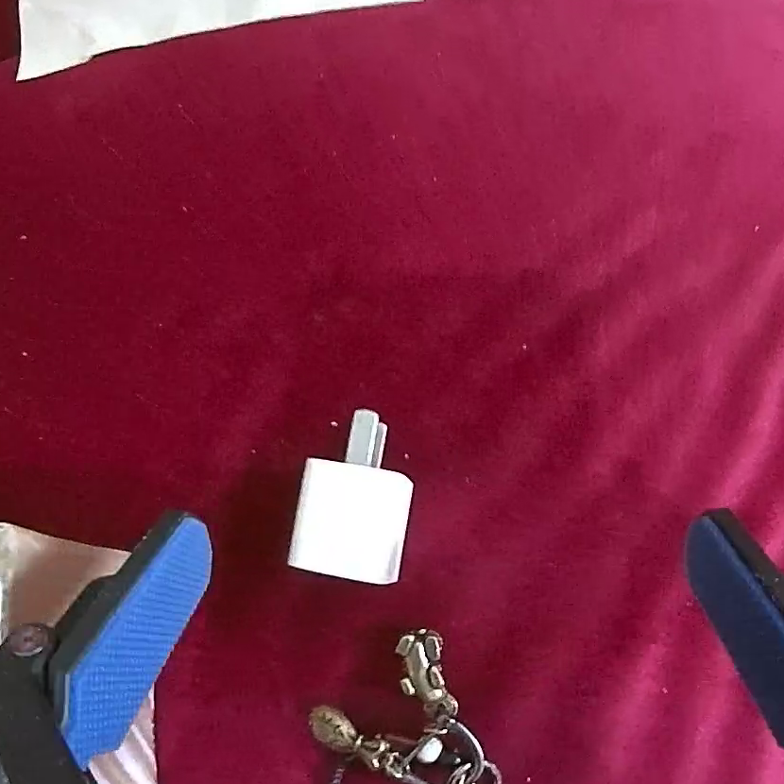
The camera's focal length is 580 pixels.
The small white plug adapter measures 0.029 metres across.
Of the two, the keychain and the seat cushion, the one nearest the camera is the keychain.
